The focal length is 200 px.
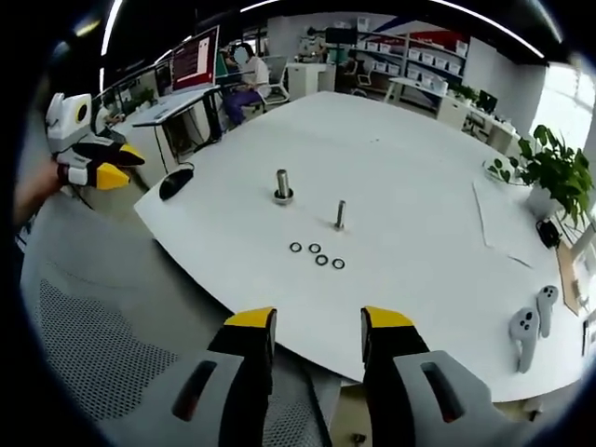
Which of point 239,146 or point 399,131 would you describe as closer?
point 239,146

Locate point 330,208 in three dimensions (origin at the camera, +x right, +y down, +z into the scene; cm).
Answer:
(3.8, -3.1, 36.3)

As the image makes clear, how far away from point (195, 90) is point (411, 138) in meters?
0.844

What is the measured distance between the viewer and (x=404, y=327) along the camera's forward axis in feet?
0.244

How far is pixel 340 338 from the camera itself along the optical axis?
0.217m

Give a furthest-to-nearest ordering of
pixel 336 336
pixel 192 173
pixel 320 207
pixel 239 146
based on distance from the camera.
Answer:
pixel 239 146 > pixel 192 173 > pixel 320 207 > pixel 336 336

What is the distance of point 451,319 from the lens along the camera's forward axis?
0.705ft

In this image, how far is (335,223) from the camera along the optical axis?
0.339 m

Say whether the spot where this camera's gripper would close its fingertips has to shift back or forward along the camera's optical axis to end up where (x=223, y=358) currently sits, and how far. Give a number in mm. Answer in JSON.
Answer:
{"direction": "back", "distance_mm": 70}

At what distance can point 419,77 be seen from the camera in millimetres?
3695

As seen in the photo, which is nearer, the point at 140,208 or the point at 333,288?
the point at 333,288

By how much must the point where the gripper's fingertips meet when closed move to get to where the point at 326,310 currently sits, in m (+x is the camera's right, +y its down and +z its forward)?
(0.011, 0.057, 0.115)

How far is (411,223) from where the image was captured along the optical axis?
33.7 centimetres

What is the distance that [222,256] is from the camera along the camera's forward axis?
0.977 feet

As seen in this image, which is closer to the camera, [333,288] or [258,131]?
[333,288]

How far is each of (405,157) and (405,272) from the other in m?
0.368

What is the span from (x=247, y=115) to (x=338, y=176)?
2395 millimetres

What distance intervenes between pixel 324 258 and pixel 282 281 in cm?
7.2

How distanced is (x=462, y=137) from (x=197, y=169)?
44.70 inches

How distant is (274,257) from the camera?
29.7 cm

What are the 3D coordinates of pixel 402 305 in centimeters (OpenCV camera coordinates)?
(13.2, 11.4, 24.0)

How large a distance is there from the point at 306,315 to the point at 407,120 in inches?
35.16

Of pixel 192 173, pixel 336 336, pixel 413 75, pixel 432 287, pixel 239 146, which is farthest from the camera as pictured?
pixel 413 75

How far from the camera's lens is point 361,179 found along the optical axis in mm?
420

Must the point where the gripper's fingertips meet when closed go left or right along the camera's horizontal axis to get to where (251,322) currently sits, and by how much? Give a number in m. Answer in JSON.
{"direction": "left", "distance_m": 0.040}

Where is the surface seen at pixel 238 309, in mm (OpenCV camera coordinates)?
(-97, 117, 242)

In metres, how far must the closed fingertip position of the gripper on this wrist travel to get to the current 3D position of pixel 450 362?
0.093
